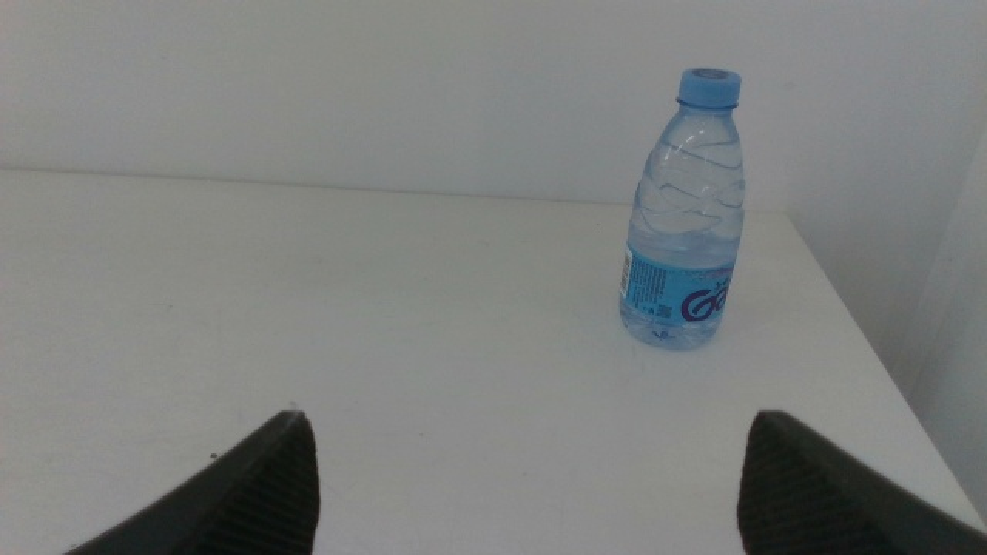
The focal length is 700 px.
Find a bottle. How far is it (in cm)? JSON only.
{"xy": [683, 216], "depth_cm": 38.8}
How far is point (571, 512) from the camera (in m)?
0.323
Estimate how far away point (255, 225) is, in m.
0.562
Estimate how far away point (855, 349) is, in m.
0.450
